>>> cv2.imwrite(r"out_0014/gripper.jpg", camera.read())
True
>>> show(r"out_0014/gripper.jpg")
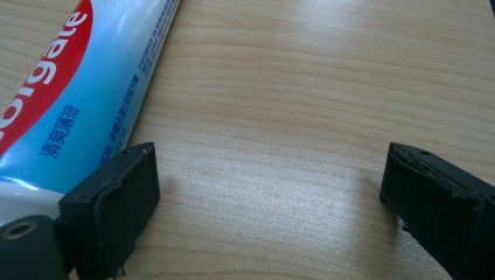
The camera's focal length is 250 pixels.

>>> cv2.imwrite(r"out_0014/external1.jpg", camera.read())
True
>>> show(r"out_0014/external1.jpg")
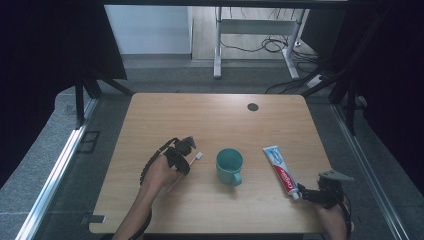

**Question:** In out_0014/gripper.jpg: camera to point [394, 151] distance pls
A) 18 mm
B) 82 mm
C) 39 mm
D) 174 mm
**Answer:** B)

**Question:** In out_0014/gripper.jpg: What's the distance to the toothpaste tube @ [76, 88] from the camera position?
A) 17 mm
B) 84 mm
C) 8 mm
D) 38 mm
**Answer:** B)

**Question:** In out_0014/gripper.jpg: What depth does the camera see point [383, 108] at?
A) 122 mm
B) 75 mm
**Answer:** A)

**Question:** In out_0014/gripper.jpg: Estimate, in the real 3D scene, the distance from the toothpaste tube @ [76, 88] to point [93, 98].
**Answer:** 6 mm.

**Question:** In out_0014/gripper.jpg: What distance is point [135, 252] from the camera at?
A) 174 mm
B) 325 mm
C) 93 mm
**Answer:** C)

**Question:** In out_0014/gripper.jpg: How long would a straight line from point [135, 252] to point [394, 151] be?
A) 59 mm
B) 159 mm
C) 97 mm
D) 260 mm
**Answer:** C)

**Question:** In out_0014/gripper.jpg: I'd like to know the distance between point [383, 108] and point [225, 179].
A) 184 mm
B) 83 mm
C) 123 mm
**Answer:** B)

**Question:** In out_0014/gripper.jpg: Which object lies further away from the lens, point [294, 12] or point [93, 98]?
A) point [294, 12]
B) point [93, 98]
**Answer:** A)

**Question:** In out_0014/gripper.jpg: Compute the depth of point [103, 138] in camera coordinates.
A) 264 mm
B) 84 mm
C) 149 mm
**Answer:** B)

